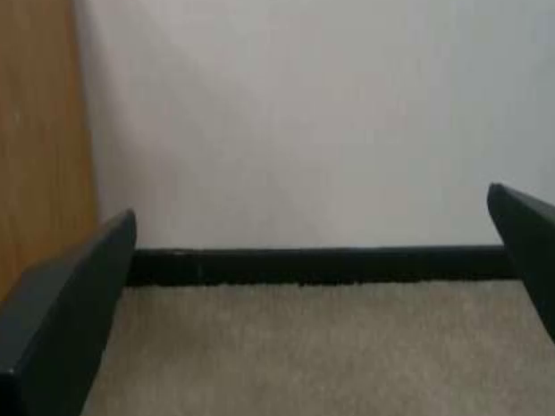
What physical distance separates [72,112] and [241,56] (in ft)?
0.769

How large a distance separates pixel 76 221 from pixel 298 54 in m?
0.354

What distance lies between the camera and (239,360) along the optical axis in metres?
0.634

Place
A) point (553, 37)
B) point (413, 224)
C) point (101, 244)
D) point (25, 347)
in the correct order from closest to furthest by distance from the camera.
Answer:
point (25, 347) < point (101, 244) < point (553, 37) < point (413, 224)

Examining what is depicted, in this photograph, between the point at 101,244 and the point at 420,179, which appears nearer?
the point at 101,244

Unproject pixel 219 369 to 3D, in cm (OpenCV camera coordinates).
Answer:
(-8.1, 16.6, 62.0)

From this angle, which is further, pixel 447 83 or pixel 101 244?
pixel 447 83

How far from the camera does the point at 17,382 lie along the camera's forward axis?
7.4 centimetres

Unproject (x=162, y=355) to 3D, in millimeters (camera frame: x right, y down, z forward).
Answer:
(-164, 156, 634)

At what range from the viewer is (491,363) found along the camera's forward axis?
2.083 feet

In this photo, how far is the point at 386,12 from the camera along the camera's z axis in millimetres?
586

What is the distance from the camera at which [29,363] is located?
76 mm

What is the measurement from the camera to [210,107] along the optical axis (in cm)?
63.1

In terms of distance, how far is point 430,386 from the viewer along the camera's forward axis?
60.9cm

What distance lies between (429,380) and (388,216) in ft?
0.637

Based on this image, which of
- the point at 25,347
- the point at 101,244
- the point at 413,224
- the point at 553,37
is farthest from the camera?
the point at 413,224

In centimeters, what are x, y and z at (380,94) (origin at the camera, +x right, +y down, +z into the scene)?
(15.0, -12.6, 62.9)

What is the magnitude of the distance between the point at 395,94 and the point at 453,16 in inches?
4.36

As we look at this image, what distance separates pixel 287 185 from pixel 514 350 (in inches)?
15.05

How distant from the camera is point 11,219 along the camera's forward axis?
1.474 ft

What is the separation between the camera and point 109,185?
67.4 centimetres

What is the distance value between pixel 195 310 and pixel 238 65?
29.5cm

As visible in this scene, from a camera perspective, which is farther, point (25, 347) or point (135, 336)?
point (135, 336)
